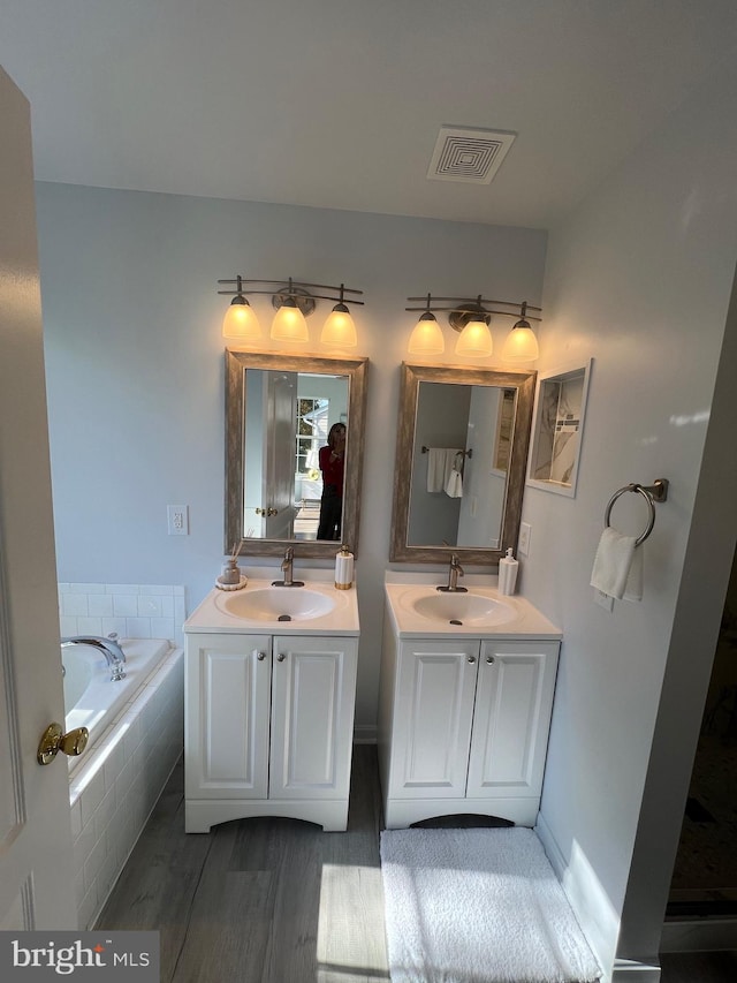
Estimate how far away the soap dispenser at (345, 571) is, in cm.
190.4
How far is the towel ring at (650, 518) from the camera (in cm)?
113.9
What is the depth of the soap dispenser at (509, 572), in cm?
194.2
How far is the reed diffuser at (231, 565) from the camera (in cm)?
183.4
